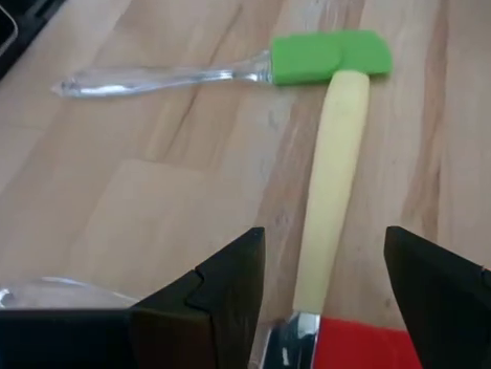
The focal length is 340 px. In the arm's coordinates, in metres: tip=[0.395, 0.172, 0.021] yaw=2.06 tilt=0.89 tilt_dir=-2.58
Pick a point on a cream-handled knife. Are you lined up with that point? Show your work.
Cream-handled knife: pixel (330, 175)
Where the gripper would land if lowered vertically: (324, 254)
Gap right in the image: about 0.004 m
Gap up in the image: about 0.032 m
Image right, in the arm's axes = (cos(yaw), sin(yaw)) = (cos(2.06), sin(2.06)) = (-0.470, 0.883)
Image up, in the arm's axes = (-sin(yaw), cos(yaw)) = (-0.883, -0.470)
Move = gap right * image right + gap up * image up = 0.004 * (-0.470, 0.883) + 0.032 * (-0.883, -0.470) = (-0.030, -0.012) m
Goal = tip + move = (0.395, 0.172) + (-0.030, -0.012) = (0.365, 0.160) m
Distance to move = sqrt((-0.030)^2 + (-0.012)^2) = 0.032 m
Lined up (within 0.02 m)? 0.032 >= 0.02, so no
